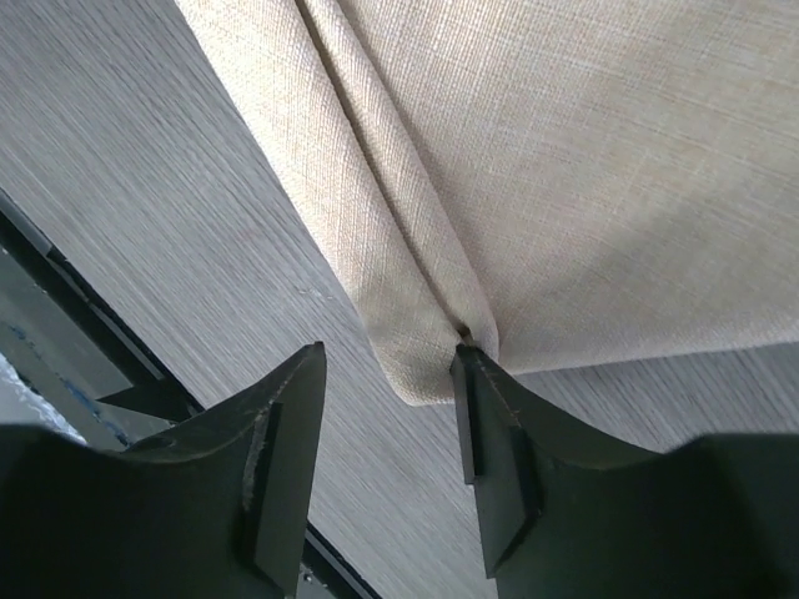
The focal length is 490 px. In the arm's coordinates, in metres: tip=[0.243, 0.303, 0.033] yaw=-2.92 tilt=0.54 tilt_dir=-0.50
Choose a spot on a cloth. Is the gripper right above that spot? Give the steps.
Cloth: pixel (551, 181)
Going straight down, the gripper lands at: (397, 351)
Error right in the image ≈ 0.036 m
Error up in the image ≈ 0.055 m
Image right, in the arm's axes = (cos(yaw), sin(yaw)) = (cos(-2.92), sin(-2.92)) = (-0.976, -0.220)
Image up, in the arm's axes = (-sin(yaw), cos(yaw)) = (0.220, -0.976)
Move = error right × image right + error up × image up = 0.036 × (-0.976, -0.220) + 0.055 × (0.220, -0.976) = (-0.023, -0.062) m
Goal = tip + move = (0.243, 0.303) + (-0.023, -0.062) = (0.220, 0.241) m
Length of the move = √((-0.023)² + (-0.062)²) = 0.066 m
Lined up (within 0.02 m)? 0.066 ≥ 0.02, so no
